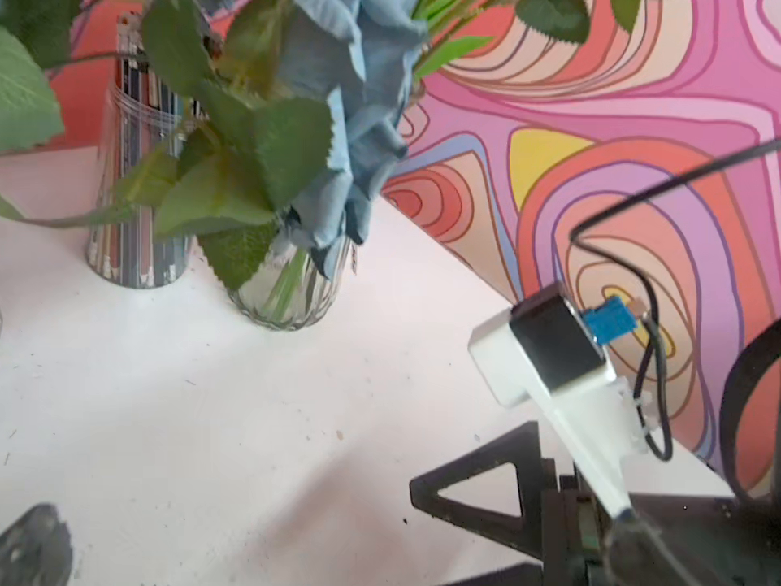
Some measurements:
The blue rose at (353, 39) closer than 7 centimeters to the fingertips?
No
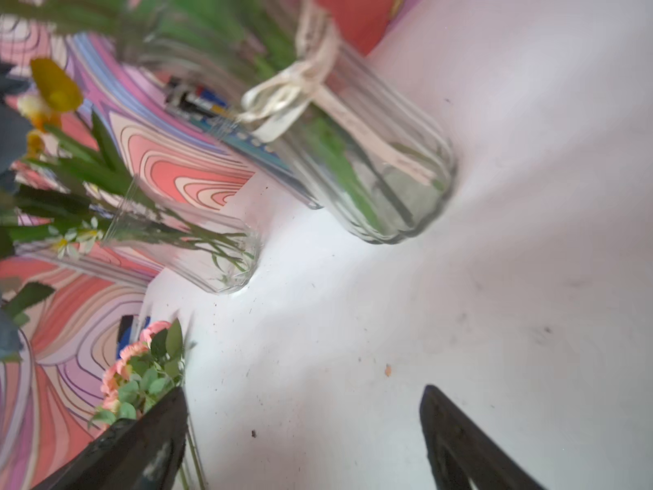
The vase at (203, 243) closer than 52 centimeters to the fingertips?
Yes
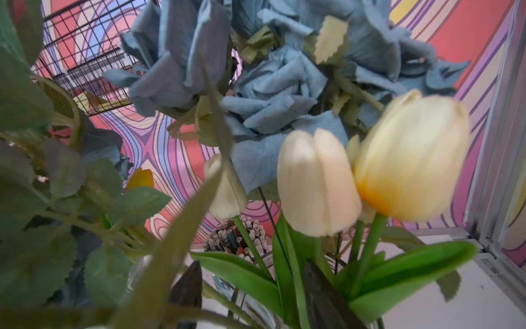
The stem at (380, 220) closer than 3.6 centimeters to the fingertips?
No
